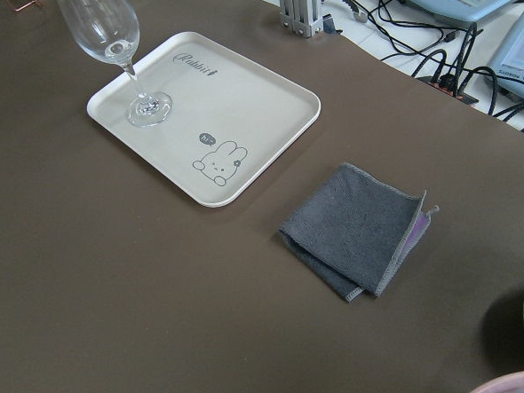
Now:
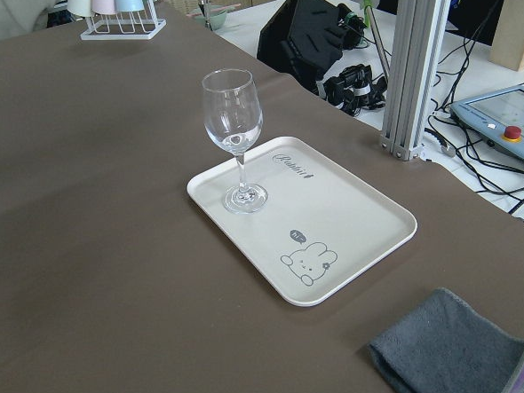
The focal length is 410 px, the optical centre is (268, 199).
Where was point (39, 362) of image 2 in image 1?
out of view
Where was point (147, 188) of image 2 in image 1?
[47, 117]
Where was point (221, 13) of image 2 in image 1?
out of view
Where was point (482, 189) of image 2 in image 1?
[394, 52]
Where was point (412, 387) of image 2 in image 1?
[319, 258]
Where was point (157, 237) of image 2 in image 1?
[66, 167]
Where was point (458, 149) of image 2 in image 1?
[371, 12]
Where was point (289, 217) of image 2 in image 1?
[197, 121]
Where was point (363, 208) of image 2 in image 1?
[269, 97]
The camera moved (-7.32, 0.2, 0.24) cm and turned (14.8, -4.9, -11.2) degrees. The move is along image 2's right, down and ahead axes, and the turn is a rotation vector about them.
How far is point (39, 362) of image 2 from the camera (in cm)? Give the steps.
In image 1: out of view, so can't triangulate
Depth by eye ≈ 45.8 cm
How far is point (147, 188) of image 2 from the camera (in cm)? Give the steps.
In image 1: (47, 117)
Lens distortion: small
Corrected for the turn = (47, 117) rotated by (-14.8, 4.9, 11.2) degrees = (104, 189)
Disparity in x = 104 - 147 = -43 px
Pixels from centre = 104 - 268 = -164 px
Depth = (focal length · move right - pixels from centre · move ahead) / disparity = (410 · (-7.32) - (-164) · 0.24) / (-43) = (-3001.2 - (-39.36)) / (-43) = -2961.84 / (-43) = 68.9 cm
